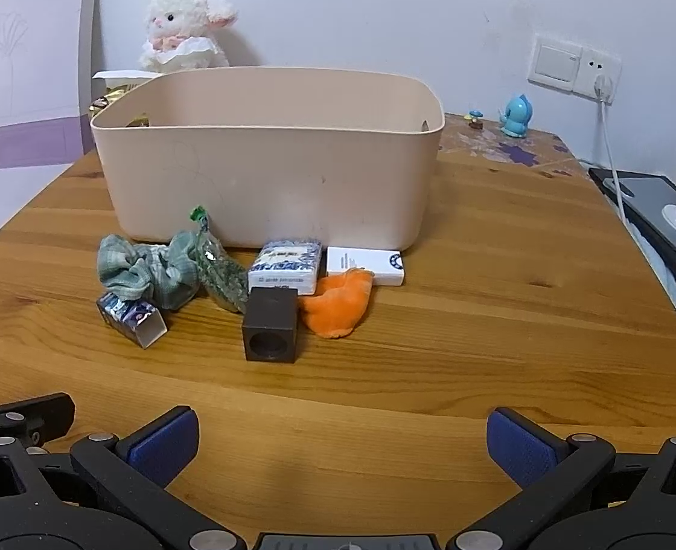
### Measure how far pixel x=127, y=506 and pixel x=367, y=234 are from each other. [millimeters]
The distance of pixel x=127, y=506 from pixel x=367, y=234 is about 304 millimeters.

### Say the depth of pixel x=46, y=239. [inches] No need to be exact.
The depth of pixel x=46, y=239 is 15 inches.

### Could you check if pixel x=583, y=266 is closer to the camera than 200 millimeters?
No

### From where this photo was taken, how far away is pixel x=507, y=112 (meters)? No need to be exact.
In this image, the depth of pixel x=507, y=112 is roughly 0.65 meters.

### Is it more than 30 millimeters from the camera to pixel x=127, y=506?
Yes

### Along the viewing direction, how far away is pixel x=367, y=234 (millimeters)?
Seen from the camera, pixel x=367, y=234 lies at a depth of 352 millimeters.

